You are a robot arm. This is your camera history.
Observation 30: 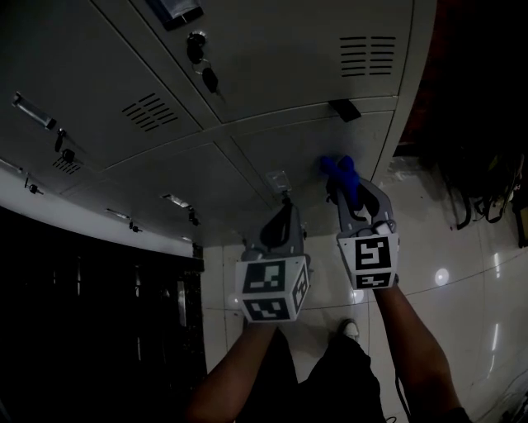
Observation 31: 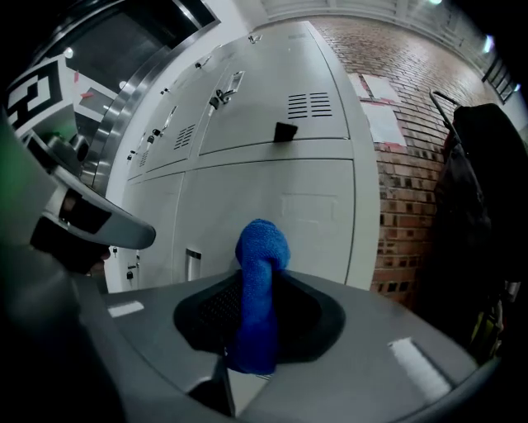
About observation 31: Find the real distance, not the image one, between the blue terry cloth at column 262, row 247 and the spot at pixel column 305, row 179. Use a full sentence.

The Euclidean distance from the blue terry cloth at column 262, row 247 to the spot at pixel column 305, row 179 measures 0.098 meters.

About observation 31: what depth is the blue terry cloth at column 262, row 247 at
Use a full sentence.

The estimated depth of the blue terry cloth at column 262, row 247 from the camera is 0.088 meters.

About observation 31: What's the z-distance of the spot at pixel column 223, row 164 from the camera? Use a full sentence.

The distance between the lens and the spot at pixel column 223, row 164 is 0.193 meters.

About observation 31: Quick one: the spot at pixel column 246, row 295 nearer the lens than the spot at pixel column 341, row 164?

Yep.

